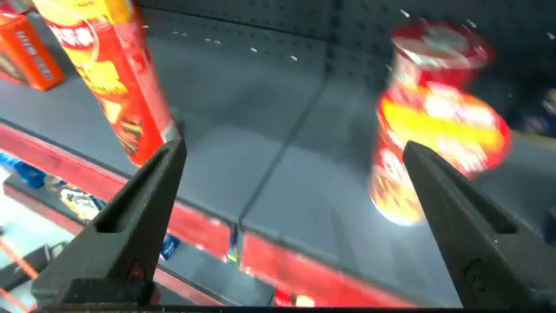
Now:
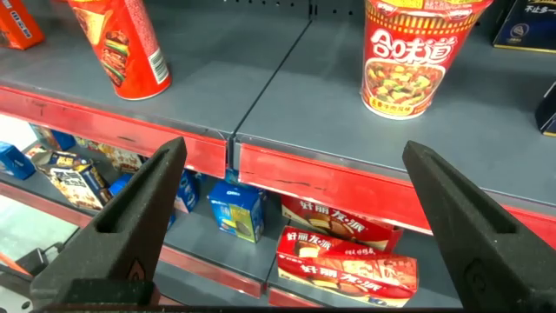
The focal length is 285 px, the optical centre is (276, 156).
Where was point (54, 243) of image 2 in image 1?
[60, 241]
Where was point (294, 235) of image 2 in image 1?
hidden
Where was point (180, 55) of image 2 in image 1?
[193, 112]
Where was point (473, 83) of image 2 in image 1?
[483, 181]
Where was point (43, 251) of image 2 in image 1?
[49, 248]
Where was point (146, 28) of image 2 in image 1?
[161, 109]
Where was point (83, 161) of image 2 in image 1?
hidden
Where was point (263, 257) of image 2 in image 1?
[261, 294]
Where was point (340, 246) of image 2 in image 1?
hidden
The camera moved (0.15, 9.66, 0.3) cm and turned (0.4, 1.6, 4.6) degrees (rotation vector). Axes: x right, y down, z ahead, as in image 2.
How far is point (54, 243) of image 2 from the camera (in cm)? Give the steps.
Same point in image 1: (60, 241)
Lens distortion: small
Without the rotation = (60, 241) rotated by (-0.4, -1.6, -4.6) degrees = (55, 263)
Shift in y = 263 - 243 = 20 px
Pixels from centre = 263 - 156 = 107 px
Depth = (focal length · move down - pixels from centre · move ahead) / shift = (285 · 9.66 - 107 · 0.3) / 20 = (2753.1 - 32.1) / 20 = 2721 / 20 = 136.1 cm
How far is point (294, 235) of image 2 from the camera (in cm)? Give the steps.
Same point in image 1: hidden, so can't triangulate
Estimated depth ≈ 56.6 cm
